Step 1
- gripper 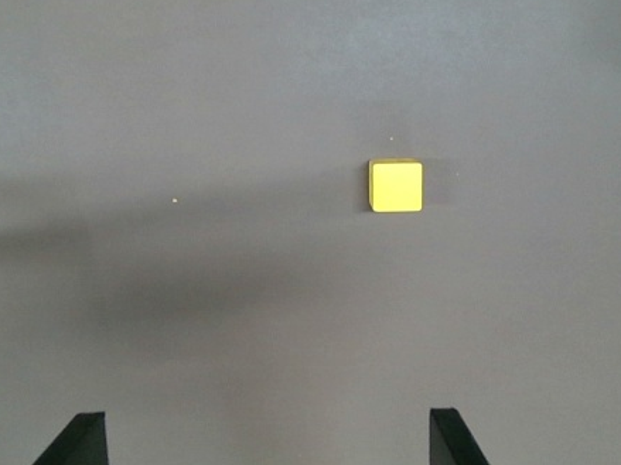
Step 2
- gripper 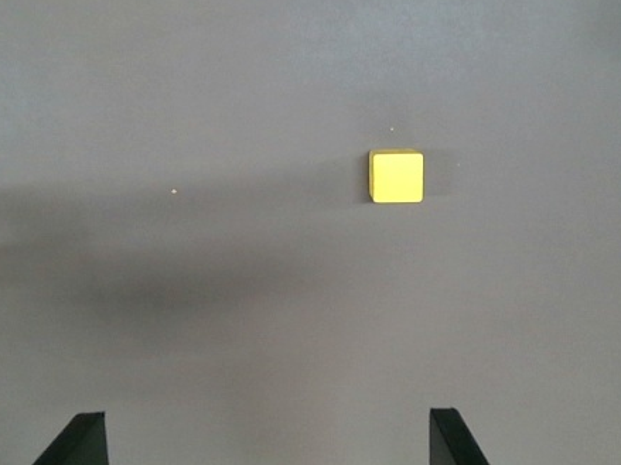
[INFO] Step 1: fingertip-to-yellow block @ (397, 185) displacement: 10.8cm to the right / 5.0cm up / 39.1cm forward
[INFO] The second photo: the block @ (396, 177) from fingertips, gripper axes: 10.6cm to the right / 5.9cm up / 38.8cm forward
